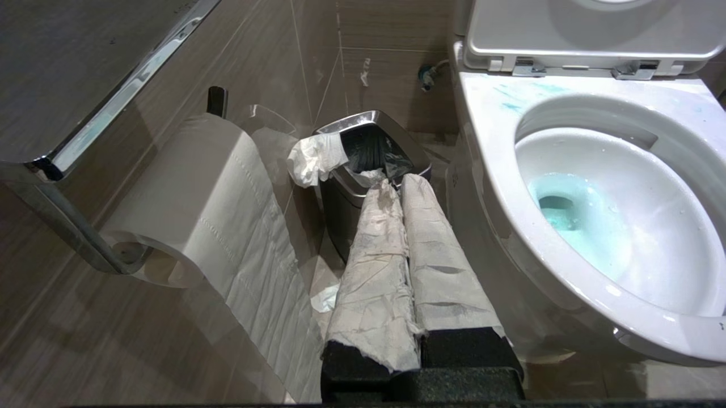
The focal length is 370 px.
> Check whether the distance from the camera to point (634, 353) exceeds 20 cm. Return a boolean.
True
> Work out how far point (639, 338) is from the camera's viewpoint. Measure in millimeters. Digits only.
359
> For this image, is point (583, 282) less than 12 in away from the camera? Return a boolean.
False
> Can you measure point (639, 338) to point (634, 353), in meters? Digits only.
0.041
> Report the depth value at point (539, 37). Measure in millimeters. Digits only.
585
